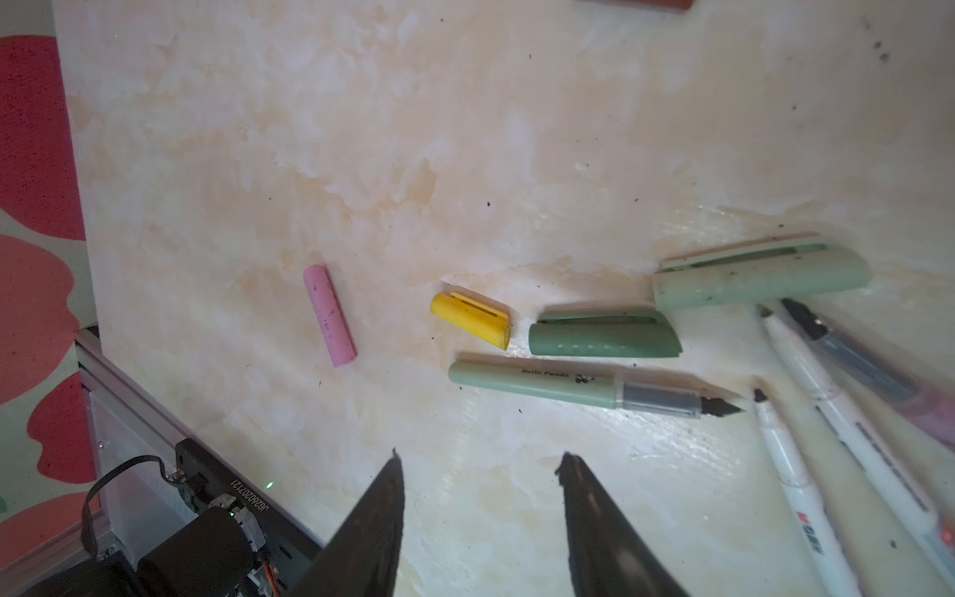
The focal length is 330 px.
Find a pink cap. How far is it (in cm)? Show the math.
Pixel: (329, 317)
Edge pixels: (312, 265), (347, 364)
Size in pixels = sqrt((347 - 312)**2 + (364 - 265)**2) = 105 px
True size ~ 5.9 cm
Depth = focal length * true size / size in pixels = 330 * 5.9 / 105 = 18.5 cm
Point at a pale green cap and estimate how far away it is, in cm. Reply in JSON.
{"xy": [759, 277], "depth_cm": 10.9}
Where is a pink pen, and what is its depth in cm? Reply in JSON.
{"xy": [879, 371], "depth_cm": 10.6}
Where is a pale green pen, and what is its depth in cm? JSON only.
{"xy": [568, 386], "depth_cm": 14.8}
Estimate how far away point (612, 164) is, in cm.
12.9
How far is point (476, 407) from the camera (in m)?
0.179
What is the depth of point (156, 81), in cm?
23.5
